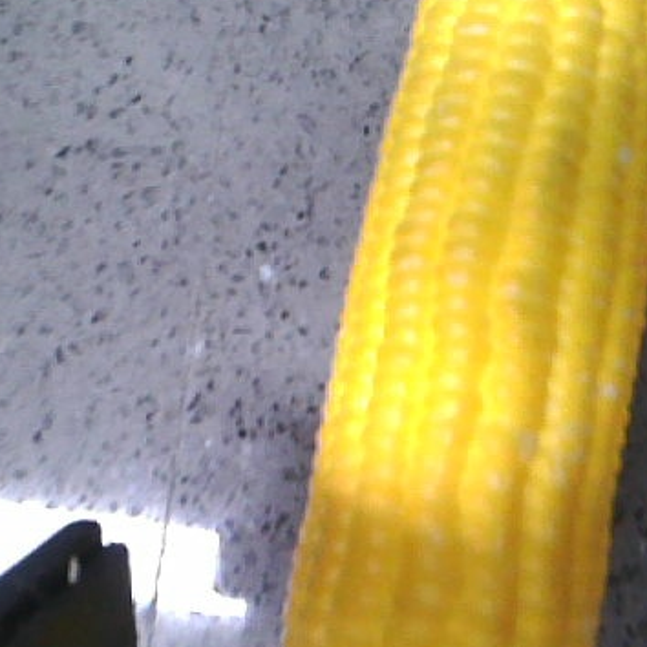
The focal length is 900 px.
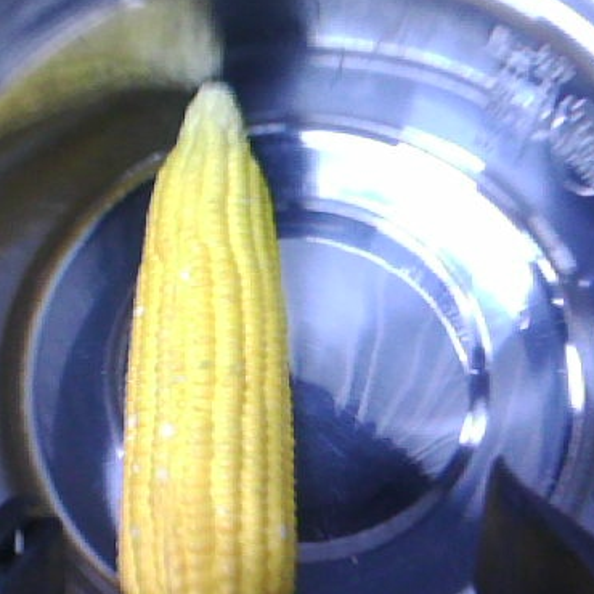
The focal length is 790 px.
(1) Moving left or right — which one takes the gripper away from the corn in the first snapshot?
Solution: left
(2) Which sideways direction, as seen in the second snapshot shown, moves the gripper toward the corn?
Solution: left
